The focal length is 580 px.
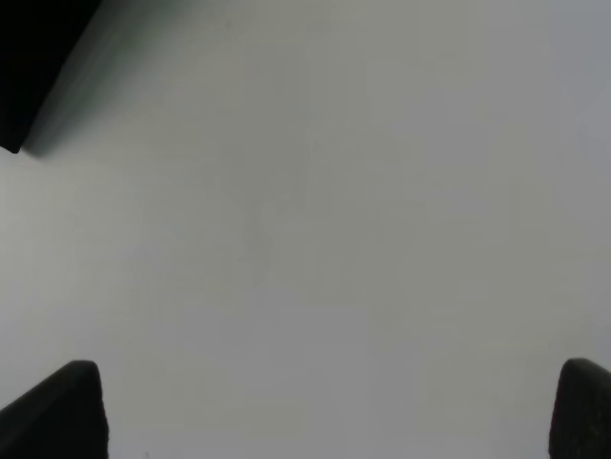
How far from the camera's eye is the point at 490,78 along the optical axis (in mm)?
298

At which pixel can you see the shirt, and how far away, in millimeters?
[29, 67], 288 millimeters

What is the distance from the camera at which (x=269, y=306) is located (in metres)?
0.289

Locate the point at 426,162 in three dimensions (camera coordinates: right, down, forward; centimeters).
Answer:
(6.0, -3.5, 29.4)

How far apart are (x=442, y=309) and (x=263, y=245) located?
9.4 cm

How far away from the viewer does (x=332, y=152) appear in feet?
0.965

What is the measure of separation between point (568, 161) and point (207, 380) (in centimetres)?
21.0

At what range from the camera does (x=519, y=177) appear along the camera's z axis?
0.294 meters

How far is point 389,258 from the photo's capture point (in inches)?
11.44

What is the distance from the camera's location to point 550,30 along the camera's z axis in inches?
11.83

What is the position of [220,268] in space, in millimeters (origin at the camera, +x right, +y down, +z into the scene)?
(-44, 18, 290)

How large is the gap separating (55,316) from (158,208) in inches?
2.85

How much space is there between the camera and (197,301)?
0.948ft

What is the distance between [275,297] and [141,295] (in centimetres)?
6.6

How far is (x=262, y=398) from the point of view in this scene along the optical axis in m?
0.287
